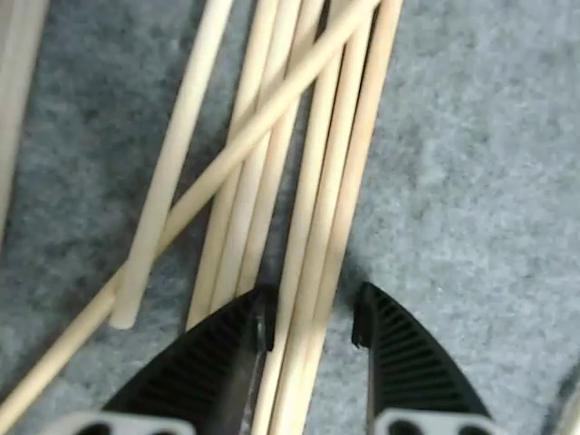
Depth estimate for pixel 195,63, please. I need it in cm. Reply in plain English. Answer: The depth is 10.4 centimetres.
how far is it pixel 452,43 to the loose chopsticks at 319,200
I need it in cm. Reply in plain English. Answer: My estimate is 6.0 centimetres.
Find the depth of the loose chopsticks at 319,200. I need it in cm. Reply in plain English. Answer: It's 11.4 centimetres away.
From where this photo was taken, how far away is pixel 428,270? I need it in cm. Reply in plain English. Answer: Pixel 428,270 sits about 12.2 centimetres away.
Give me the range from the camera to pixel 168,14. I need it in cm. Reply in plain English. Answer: Maybe 10.9 centimetres.
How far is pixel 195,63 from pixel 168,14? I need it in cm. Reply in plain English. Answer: Estimated: 1.8 centimetres.
